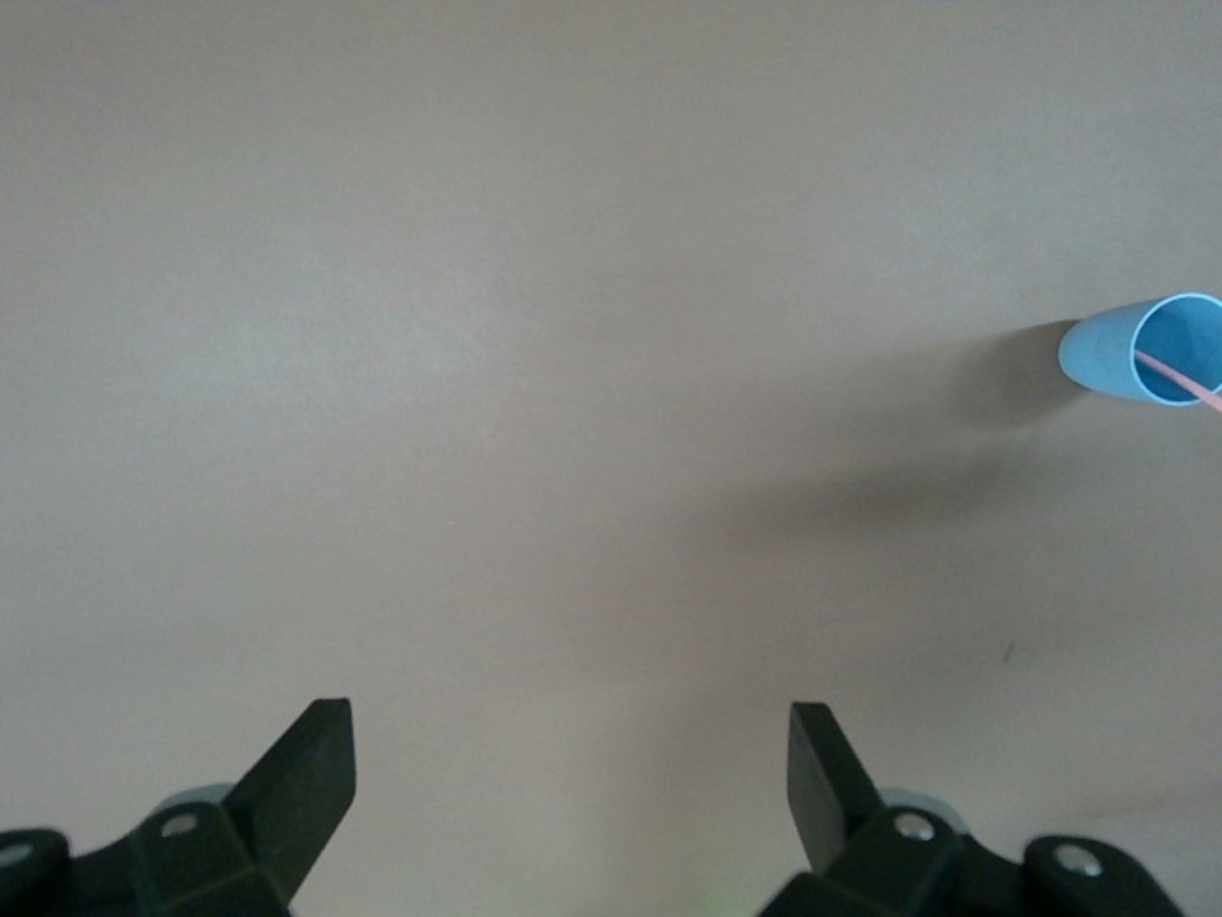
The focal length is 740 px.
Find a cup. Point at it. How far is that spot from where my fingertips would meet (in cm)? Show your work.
Where the fingertips would meet: pixel (570, 746), depth ≈ 16.4 cm
Cup: pixel (1117, 354), depth ≈ 51.6 cm
Ahead = object depth - fingertip depth = 51.6 - 16.4 = 35.2 cm
Right of the fingertips ≈ 36.3 cm
Down from the fingertips ≈ -14.1 cm
Total distance = √(ahead² + right² + down²) = √(35.2² + 36.3² + (-14.1)²) = 52.5 cm
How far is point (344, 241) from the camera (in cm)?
58.1
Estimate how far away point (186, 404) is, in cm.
59.8
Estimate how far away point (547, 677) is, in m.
0.64
